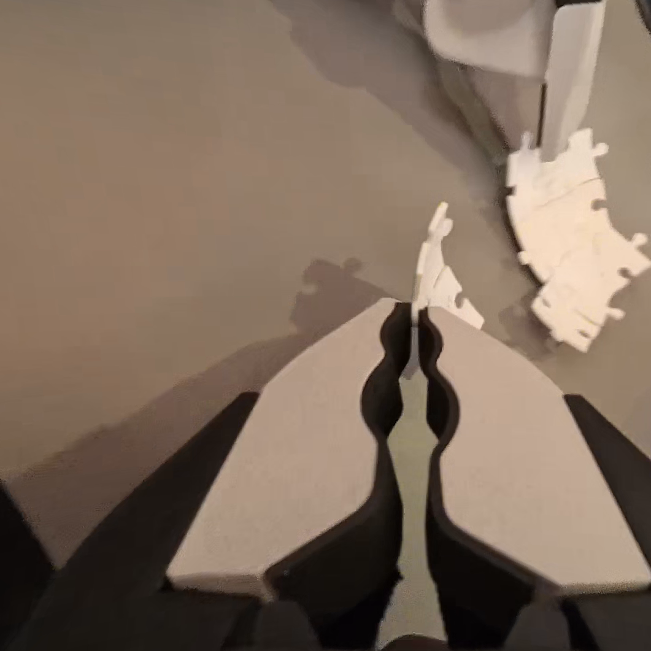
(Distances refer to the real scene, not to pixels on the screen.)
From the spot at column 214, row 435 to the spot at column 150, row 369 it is 7.6 centimetres.
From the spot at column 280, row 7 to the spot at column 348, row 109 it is 4.4 centimetres.
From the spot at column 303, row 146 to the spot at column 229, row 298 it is 6.5 centimetres.
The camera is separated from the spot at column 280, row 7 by 20.0 centimetres.
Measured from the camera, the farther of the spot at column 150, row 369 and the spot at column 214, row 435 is the spot at column 150, row 369.
